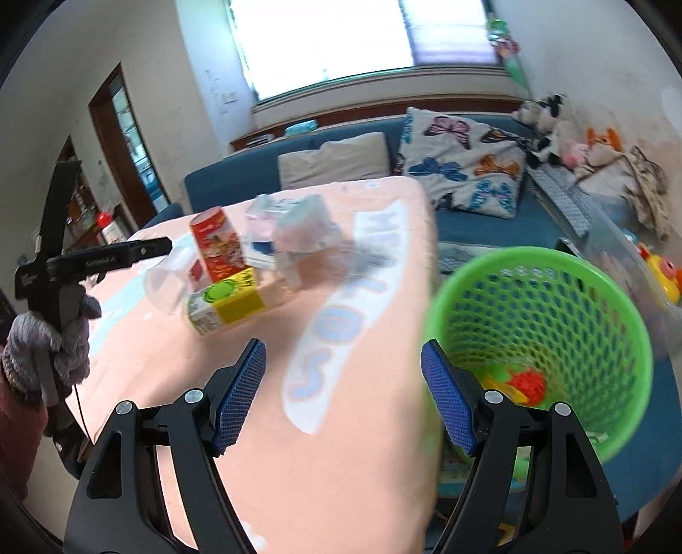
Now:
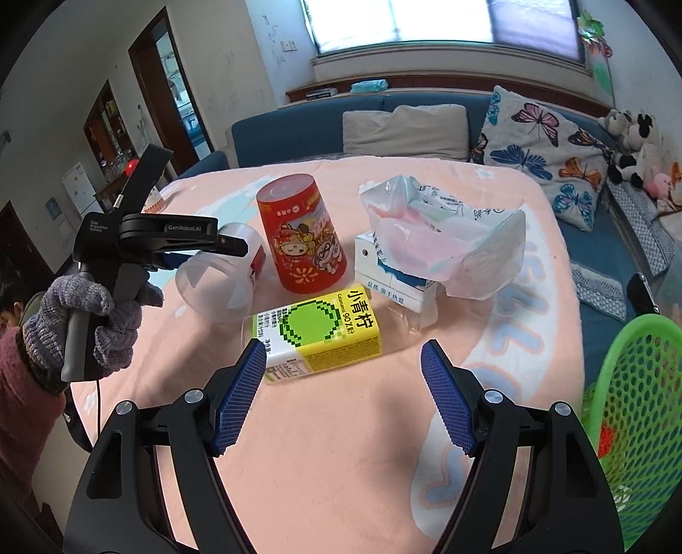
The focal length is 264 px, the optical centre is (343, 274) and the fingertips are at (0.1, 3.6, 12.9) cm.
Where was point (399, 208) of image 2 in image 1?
[264, 214]
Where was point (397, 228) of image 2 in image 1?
[260, 225]
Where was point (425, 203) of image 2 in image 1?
[275, 208]
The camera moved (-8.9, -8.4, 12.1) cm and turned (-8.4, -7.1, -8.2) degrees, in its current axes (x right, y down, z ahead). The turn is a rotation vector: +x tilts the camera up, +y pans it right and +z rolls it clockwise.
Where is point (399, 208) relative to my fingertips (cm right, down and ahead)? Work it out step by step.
Same point in image 1: (264, 214)
Lens distortion: too large to triangulate
Estimated depth ≈ 18.0 cm
Right of the camera ≈ 4.0 cm
Down from the camera ≈ -4.7 cm
From the fingertips = (right, down, depth) - fingertips = (4.0, -4.7, 18.0) - (0.1, 3.6, 12.9) = (3.9, -8.3, 5.1) cm
Between the fingers? no
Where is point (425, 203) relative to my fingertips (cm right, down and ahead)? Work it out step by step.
Same point in image 1: (275, 208)
Lens distortion: too large to triangulate
Estimated depth ≈ 17.5 cm
Right of the camera ≈ 5.8 cm
Down from the camera ≈ -5.0 cm
From the fingertips = (right, down, depth) - fingertips = (5.8, -5.0, 17.5) - (0.1, 3.6, 12.9) = (5.7, -8.6, 4.6) cm
Between the fingers? no
